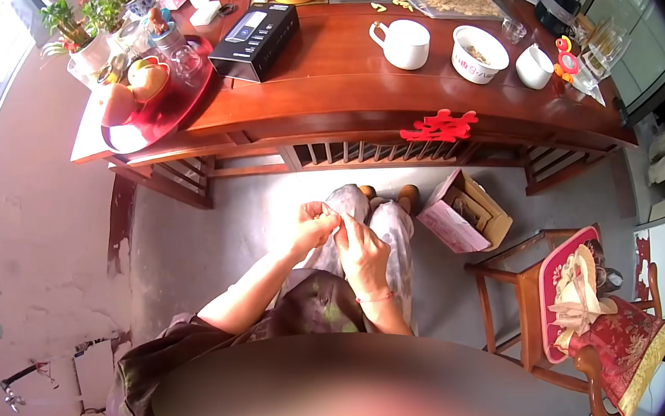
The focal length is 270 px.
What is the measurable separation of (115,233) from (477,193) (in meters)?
1.617

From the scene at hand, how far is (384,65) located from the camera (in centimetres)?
45.7

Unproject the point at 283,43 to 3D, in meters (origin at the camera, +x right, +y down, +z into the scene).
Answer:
(-0.087, -0.324, 0.446)

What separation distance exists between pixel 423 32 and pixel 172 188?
88.3 cm

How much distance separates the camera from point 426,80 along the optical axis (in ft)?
1.416

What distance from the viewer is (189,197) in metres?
0.947

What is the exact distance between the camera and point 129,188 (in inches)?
43.07

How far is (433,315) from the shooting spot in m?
1.010

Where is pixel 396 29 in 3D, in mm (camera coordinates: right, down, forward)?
(119, -304, 375)

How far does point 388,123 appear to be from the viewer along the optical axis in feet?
2.419

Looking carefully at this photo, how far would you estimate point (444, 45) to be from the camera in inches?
17.33

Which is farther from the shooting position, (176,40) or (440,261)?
(440,261)

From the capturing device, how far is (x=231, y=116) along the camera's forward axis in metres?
0.426

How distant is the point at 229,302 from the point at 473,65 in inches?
22.68

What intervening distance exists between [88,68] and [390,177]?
1.156 m

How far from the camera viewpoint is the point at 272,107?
0.421m

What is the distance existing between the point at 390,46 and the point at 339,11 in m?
0.187

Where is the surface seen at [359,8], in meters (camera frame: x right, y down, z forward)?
(0.076, -0.455, 0.483)

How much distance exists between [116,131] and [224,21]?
0.401 m
